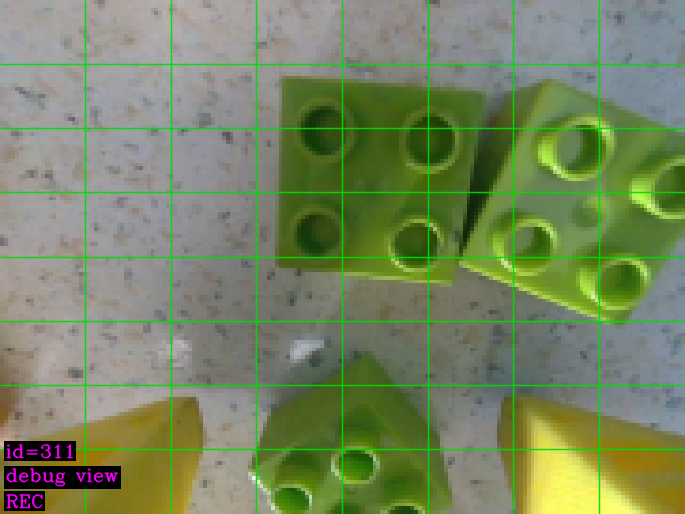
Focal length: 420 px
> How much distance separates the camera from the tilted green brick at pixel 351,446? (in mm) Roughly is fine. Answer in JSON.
{"result_mm": 77}
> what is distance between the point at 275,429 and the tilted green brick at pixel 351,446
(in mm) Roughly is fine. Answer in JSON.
{"result_mm": 24}
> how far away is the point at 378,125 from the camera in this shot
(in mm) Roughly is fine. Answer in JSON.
{"result_mm": 64}
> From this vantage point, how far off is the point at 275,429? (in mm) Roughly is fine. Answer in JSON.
{"result_mm": 94}
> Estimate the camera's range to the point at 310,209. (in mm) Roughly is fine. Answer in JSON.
{"result_mm": 66}
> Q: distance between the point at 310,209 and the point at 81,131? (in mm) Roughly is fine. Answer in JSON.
{"result_mm": 59}
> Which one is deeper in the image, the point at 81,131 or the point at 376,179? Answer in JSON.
{"result": "point at 81,131"}
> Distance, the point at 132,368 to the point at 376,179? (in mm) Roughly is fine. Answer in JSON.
{"result_mm": 81}
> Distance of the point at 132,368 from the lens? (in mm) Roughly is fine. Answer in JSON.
{"result_mm": 105}
